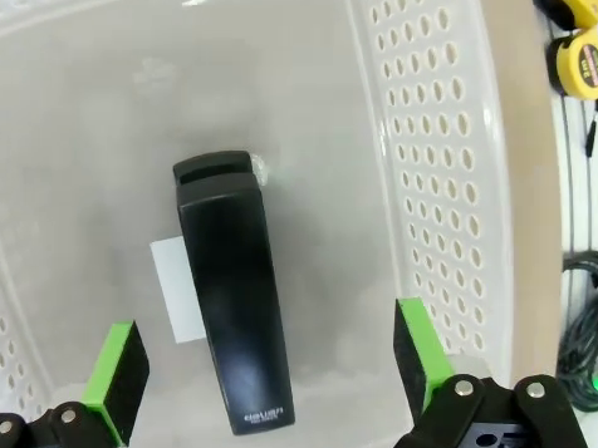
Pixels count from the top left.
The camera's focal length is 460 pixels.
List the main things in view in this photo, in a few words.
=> stapler, white label, plastic bin, tape measures, black cable, gripper fingers
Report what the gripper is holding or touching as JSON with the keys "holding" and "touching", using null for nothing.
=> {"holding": null, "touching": null}
how wide the small black stapler @ <233, 300> is? Report lengths in millimetres. Tell me briefly.
=> Roughly 28 millimetres.
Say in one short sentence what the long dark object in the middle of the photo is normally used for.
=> It is used to fasten sheets of paper together.
For the white label @ <171, 291> and the yellow tape measure @ <584, 64>, whose distance to the camera is larger? Tell me briefly.
=> The yellow tape measure, by depth.
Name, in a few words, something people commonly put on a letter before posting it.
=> A postage stamp
